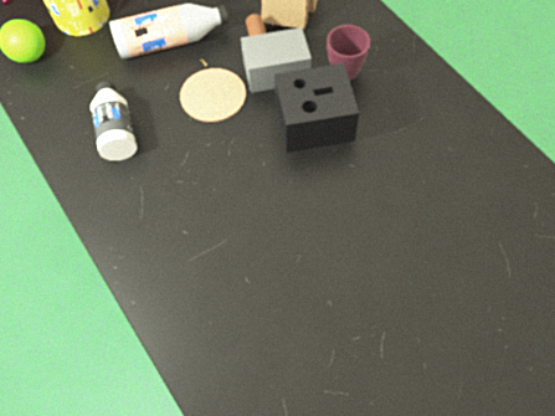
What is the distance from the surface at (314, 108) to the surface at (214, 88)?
7 inches.
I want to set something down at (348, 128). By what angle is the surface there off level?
90°.
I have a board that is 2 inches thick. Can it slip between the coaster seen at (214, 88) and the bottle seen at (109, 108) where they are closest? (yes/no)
Yes.
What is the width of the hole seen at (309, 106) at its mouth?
1 inch.
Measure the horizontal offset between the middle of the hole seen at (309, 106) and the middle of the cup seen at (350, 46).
6 inches.
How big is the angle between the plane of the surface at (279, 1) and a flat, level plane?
66°.
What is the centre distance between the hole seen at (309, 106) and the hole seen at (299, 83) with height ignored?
2 inches.
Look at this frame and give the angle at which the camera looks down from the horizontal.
62°.
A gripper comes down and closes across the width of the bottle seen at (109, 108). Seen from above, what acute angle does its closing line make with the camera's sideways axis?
12°.
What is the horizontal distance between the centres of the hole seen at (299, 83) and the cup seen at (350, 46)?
5 inches.
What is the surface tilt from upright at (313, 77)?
90°.
